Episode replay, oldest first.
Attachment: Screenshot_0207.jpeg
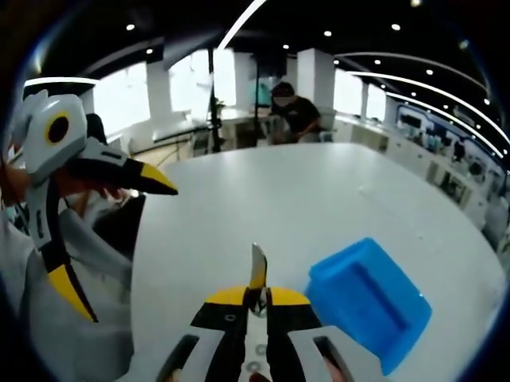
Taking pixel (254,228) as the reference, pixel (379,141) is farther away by 2.26 meters.
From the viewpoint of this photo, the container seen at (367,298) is 0.18 meters away.
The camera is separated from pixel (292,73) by 3.31 meters.
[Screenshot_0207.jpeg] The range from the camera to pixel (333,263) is 0.20 meters.
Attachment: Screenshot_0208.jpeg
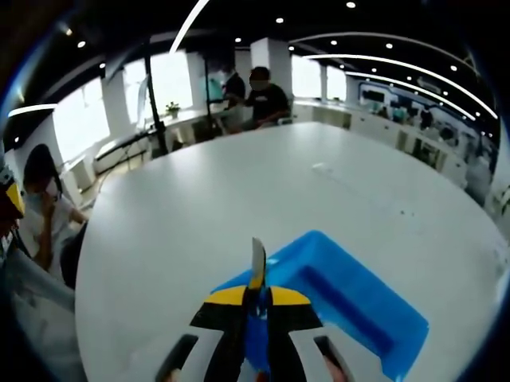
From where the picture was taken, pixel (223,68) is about 1.27 meters away.
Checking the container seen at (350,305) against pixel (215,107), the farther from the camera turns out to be pixel (215,107).
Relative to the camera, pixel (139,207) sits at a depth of 0.30 meters.
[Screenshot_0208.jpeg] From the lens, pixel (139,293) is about 0.15 meters away.
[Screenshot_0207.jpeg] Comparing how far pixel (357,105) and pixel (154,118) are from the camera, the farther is pixel (357,105).
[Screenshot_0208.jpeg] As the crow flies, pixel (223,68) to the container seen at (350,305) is 1.92 meters.
